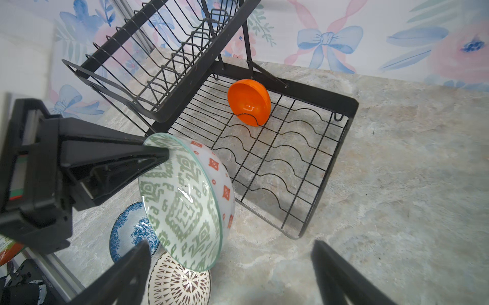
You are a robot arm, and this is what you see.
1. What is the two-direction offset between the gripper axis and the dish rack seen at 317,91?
It's 19.4cm to the right and 3.2cm up in the gripper's frame.
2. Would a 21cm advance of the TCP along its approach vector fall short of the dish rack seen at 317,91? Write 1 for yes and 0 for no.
1
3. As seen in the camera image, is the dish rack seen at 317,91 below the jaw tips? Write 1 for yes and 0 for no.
0.
